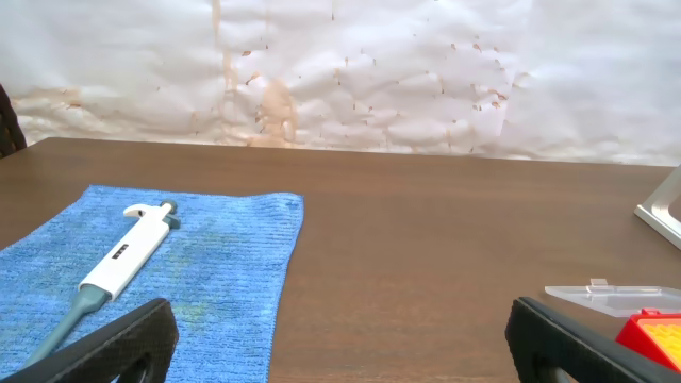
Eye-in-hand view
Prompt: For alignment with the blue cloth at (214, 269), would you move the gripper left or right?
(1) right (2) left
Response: 2

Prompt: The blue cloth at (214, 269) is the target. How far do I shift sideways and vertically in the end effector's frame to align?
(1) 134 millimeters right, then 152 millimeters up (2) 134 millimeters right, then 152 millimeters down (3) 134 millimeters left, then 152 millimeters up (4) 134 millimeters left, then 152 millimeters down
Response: 4

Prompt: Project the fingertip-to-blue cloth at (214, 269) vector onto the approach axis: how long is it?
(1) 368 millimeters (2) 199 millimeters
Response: 2

